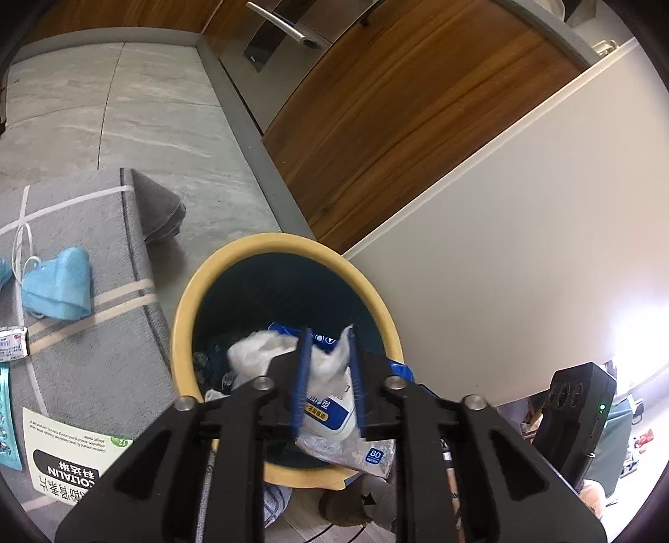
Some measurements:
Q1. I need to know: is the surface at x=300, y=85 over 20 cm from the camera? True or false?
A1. true

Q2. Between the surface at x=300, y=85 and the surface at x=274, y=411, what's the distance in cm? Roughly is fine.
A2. Best guess: 66 cm.

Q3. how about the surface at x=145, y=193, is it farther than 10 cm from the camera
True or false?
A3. true

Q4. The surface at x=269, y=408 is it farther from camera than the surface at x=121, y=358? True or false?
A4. false

